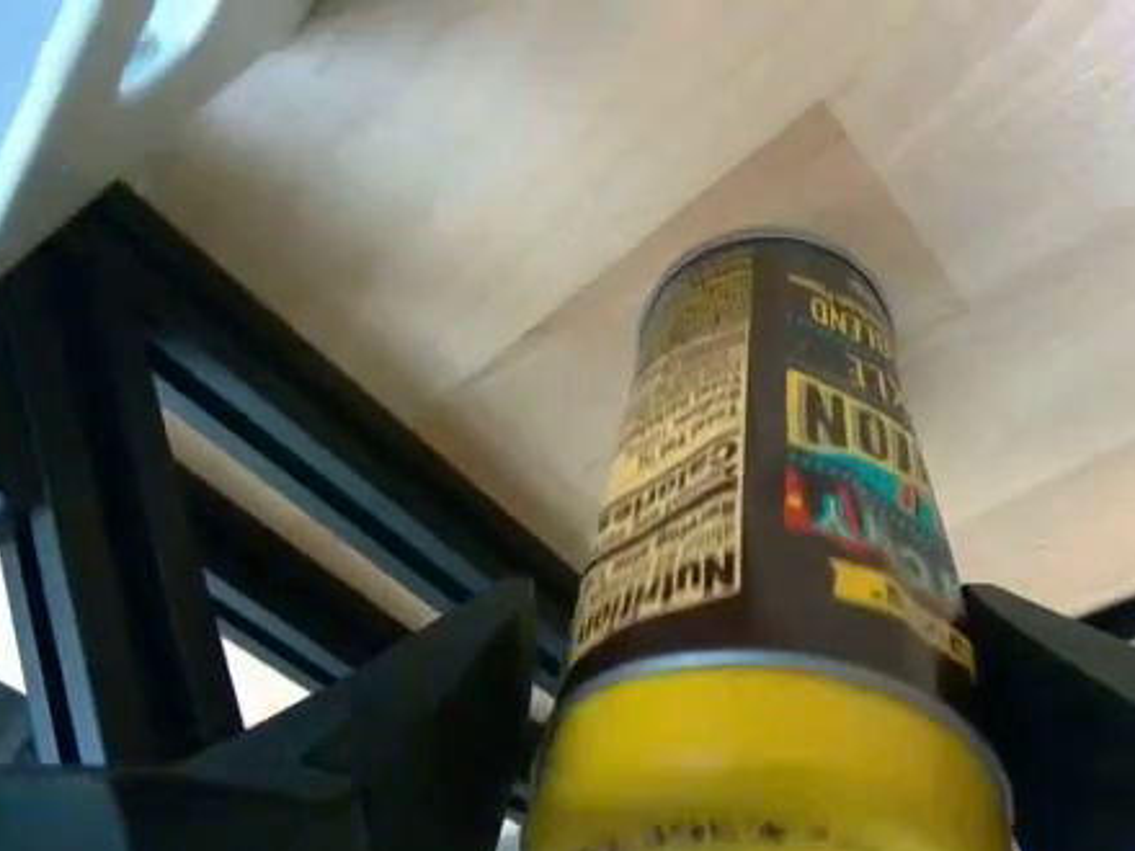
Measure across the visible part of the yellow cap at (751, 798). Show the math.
Actual size ≈ 4.4 cm
Edge pixels: (537, 798), (1004, 798)
Apparent size = 1004 - 537 = 467 px
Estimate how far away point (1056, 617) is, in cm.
9.0
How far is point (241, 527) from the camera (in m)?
0.200
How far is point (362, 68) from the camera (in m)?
0.139
